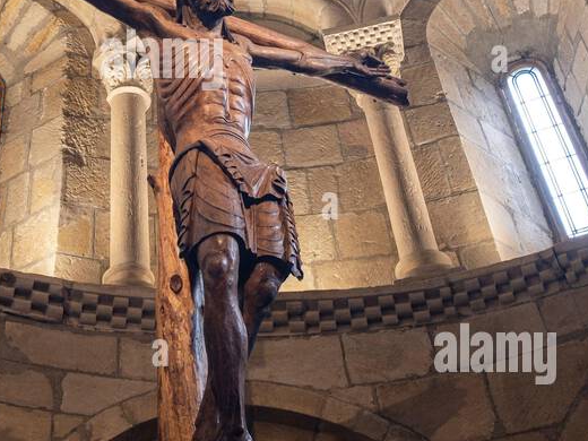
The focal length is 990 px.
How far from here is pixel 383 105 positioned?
7.78 metres

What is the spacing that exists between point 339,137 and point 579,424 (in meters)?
3.30

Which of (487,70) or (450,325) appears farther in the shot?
(487,70)

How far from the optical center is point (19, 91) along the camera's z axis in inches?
324

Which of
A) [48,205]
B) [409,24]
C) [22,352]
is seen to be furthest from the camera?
[409,24]

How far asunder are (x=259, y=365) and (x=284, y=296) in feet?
1.46

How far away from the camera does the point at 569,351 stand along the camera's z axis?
611 centimetres

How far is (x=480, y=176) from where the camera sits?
7.73m

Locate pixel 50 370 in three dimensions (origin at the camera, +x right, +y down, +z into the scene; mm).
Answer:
(-1413, 868, 5721)

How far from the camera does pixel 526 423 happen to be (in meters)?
5.87

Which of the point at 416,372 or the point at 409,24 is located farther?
the point at 409,24

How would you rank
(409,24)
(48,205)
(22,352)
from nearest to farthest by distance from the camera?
(22,352)
(48,205)
(409,24)

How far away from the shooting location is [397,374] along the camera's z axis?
6.20 m

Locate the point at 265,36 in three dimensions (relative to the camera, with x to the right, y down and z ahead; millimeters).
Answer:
(-144, -924, 4939)

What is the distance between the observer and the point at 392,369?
20.4 feet

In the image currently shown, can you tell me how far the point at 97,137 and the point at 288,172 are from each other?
1573 millimetres

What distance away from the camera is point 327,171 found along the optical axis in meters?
8.11

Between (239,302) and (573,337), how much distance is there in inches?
119

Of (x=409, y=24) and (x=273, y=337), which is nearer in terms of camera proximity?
(x=273, y=337)

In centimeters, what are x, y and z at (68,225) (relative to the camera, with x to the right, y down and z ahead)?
(-165, 4, 714)

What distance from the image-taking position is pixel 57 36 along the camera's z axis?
8304 millimetres

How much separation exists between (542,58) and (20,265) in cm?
498

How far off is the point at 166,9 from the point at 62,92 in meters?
3.66
